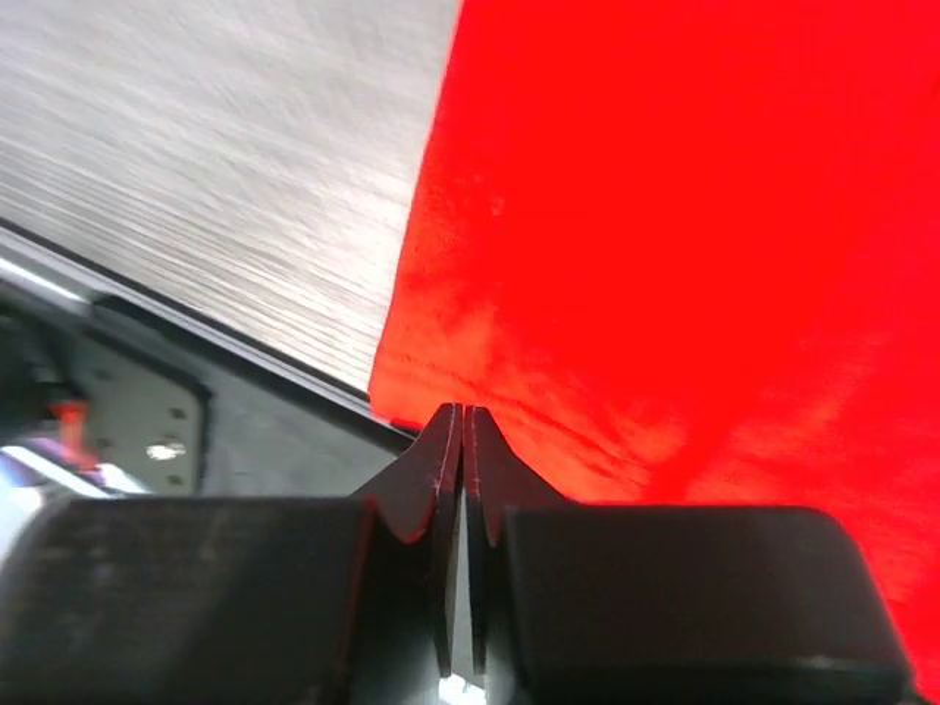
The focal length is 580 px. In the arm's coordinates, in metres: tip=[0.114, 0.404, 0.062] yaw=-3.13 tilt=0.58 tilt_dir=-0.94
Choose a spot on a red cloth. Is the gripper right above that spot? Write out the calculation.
Red cloth: at (670, 257)
Going straight down, the gripper lands at: (512, 356)
Offset right in the image ~ 0.044 m
Offset up in the image ~ 0.037 m
Image right, in the arm's axes = (cos(yaw), sin(yaw)) = (cos(-3.13), sin(-3.13)) = (-1.000, -0.012)
Image up, in the arm's axes = (-sin(yaw), cos(yaw)) = (0.012, -1.000)
Move = offset right * image right + offset up * image up = 0.044 * (-1.000, -0.012) + 0.037 * (0.012, -1.000) = (-0.044, -0.038) m
New position = tip + move = (0.114, 0.404) + (-0.044, -0.038) = (0.070, 0.366) m
Length of the move = sqrt((-0.044)**2 + (-0.038)**2) = 0.058 m
Lined up (within 0.02 m)? 0.058 >= 0.02, so no
